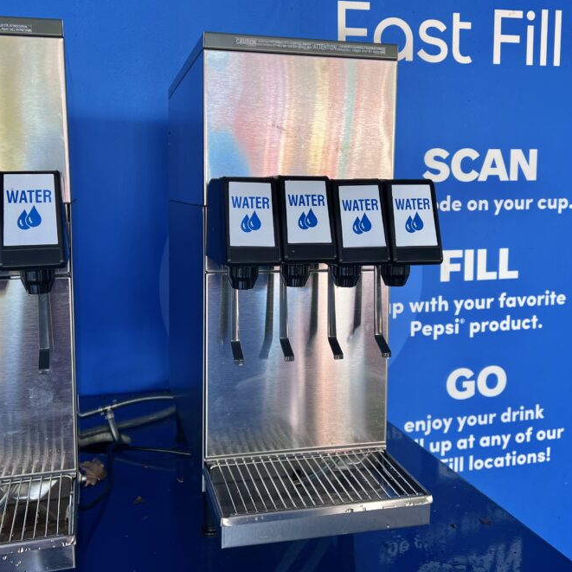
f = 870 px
width across the stainless steel dispenser at column 328, row 334: 296mm.
the stainless steel panel at column 295, row 143 camera distance: 1198mm.
larger item between the drip tray at column 311, row 495 and the stainless steel dispenser at column 328, row 334: The stainless steel dispenser.
the stainless steel panel at column 295, row 143 max extent: 543mm.
